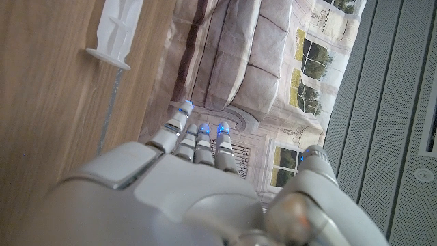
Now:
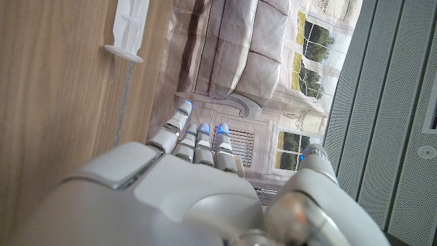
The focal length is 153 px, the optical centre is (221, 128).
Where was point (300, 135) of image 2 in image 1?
[297, 152]
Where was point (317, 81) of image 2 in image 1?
[315, 98]
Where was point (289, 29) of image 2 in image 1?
[288, 46]
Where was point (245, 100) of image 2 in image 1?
[242, 113]
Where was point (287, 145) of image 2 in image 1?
[283, 162]
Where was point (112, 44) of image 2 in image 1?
[95, 47]
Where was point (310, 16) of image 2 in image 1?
[309, 34]
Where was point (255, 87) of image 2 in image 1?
[252, 100]
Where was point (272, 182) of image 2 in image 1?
[267, 201]
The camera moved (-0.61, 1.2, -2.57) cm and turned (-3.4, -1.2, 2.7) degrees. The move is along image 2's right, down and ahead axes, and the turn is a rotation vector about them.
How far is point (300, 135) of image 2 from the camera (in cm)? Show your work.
In image 1: (297, 152)
Lens distortion: small
Corrected for the turn = (297, 152) rotated by (3.4, 1.2, -2.7) degrees = (301, 139)
Parallax in y = 139 - 135 = 4 px, too small to triangulate
Depth by eye ~ 74.8 cm
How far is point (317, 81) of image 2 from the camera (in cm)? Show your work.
In image 1: (315, 98)
Lens distortion: small
Corrected for the turn = (315, 98) rotated by (3.4, 1.2, -2.7) degrees = (319, 83)
Parallax in x = 319 - 317 = 2 px, too small to triangulate
Depth by eye ~ 75.6 cm
